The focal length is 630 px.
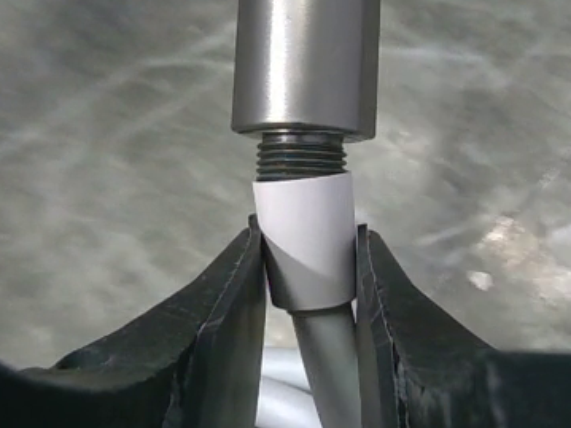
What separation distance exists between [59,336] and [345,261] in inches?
6.40

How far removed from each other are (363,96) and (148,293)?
144 mm

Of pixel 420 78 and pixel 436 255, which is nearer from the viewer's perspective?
pixel 436 255

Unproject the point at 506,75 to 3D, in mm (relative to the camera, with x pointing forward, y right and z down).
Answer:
(211, 77, -48)

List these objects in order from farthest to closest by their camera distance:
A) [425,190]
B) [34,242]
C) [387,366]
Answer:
[34,242], [425,190], [387,366]

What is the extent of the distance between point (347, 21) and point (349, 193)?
3.7 centimetres

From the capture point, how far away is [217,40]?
0.271 m

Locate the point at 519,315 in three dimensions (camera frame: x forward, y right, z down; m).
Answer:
(0.188, 0.071, 0.031)

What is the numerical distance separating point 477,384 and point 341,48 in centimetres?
10.2

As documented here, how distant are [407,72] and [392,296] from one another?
0.146 meters

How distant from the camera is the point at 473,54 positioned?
0.717 feet

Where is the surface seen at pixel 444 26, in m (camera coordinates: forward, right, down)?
(0.227, 0.060, -0.070)

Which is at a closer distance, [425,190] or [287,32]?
[287,32]

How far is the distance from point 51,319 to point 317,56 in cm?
18.3

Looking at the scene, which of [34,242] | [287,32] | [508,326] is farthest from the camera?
[34,242]

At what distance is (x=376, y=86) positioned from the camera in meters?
0.137

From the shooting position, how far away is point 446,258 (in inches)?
7.96

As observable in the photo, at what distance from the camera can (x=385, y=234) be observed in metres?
0.213

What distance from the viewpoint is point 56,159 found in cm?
28.9

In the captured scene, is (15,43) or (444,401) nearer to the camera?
(444,401)

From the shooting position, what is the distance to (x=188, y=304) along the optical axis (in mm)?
99

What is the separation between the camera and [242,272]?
0.376ft

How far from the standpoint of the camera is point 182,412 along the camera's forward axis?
0.072m
